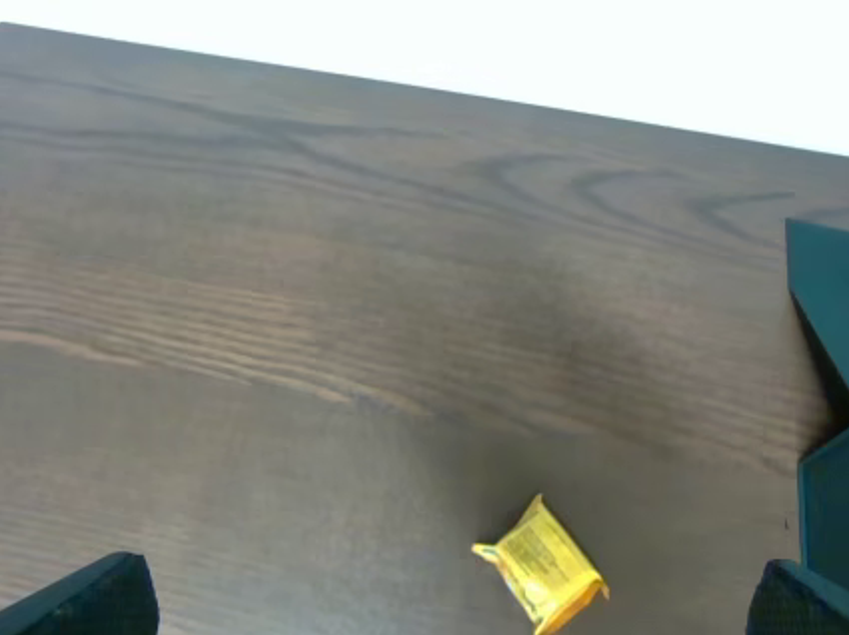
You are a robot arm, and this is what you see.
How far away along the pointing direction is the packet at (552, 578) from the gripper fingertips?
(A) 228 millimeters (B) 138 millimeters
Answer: A
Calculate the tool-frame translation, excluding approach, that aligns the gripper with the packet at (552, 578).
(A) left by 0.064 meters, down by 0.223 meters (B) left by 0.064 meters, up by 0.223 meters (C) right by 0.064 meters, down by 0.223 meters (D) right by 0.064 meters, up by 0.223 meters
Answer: C
